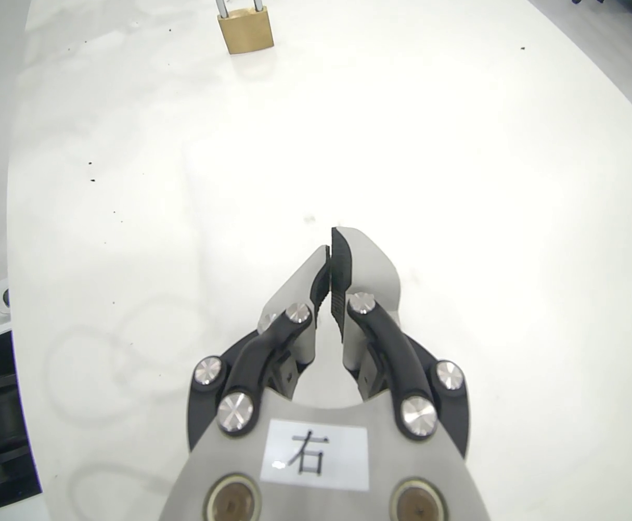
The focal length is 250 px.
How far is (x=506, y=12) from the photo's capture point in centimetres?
23.5

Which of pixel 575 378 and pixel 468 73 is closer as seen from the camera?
pixel 575 378

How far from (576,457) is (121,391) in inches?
10.99

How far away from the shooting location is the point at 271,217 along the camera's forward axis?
181 millimetres

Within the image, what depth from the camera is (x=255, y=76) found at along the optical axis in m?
0.218

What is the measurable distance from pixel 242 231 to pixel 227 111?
11.7cm

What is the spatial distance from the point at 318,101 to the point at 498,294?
20.5 cm

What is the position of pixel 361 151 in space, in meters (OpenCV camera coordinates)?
(0.038, -0.088, 0.193)

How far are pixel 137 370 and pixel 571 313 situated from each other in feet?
0.935

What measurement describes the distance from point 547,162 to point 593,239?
6.8cm

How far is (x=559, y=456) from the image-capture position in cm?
13.7

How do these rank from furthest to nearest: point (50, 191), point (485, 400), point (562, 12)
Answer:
point (562, 12) → point (50, 191) → point (485, 400)

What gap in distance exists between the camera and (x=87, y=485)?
14.4 cm

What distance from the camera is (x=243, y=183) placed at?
0.189m

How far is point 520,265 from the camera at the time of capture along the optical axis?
0.166 metres

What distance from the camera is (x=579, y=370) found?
0.148 metres

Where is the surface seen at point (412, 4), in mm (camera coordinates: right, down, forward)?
(106, -280, 240)

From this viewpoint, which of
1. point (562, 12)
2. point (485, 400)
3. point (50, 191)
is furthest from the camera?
point (562, 12)

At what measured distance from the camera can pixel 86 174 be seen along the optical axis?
0.200 metres

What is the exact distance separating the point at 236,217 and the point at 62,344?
15.1 centimetres

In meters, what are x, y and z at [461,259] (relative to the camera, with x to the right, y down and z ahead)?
(0.100, -0.001, 0.169)

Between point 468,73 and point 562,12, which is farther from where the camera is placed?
point 562,12

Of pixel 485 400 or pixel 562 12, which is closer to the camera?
pixel 485 400
